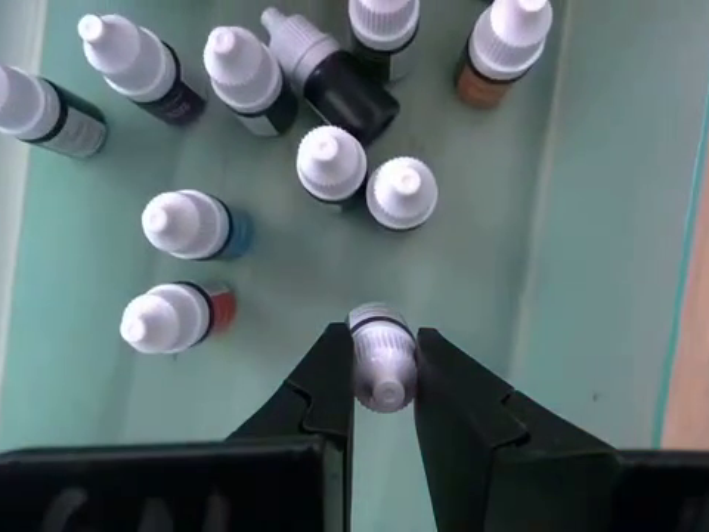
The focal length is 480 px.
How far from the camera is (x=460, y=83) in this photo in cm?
14.4

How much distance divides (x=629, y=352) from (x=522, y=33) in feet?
0.332

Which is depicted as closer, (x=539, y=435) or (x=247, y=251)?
(x=539, y=435)

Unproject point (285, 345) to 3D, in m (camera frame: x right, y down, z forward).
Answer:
(-0.022, 0.026, 0.154)

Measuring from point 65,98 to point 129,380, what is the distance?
0.089 metres

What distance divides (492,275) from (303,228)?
0.202 feet

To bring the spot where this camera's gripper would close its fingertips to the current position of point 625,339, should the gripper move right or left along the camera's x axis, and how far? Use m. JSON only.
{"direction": "right", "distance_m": 0.075}

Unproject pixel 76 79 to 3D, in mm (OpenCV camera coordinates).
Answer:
(-92, -62, 158)

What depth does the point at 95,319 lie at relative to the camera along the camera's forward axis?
15.7cm

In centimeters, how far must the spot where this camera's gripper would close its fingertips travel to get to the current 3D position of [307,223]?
6.1

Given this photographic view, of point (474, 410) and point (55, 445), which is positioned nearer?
point (474, 410)

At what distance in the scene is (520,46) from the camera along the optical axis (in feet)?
0.368

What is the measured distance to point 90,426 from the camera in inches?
6.19

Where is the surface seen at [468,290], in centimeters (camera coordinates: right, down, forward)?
(3.6, 0.8, 15.1)

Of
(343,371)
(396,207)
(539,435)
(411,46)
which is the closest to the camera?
(539,435)

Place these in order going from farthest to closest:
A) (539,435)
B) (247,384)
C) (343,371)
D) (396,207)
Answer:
(247,384), (396,207), (343,371), (539,435)

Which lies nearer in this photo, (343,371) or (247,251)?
(343,371)

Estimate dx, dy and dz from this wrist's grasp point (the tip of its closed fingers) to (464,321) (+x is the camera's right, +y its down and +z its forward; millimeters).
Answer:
(25, -3, 42)

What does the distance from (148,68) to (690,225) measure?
163 mm

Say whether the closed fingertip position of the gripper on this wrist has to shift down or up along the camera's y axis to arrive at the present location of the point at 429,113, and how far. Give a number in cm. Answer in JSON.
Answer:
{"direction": "up", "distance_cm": 6.8}

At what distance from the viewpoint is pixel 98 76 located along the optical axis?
6.19 inches

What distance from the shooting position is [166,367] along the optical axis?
156 millimetres

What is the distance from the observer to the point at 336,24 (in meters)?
0.153

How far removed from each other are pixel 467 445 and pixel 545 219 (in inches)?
4.01

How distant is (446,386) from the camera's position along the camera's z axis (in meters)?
0.076

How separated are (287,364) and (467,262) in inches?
2.60

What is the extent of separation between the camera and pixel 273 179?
0.154 meters
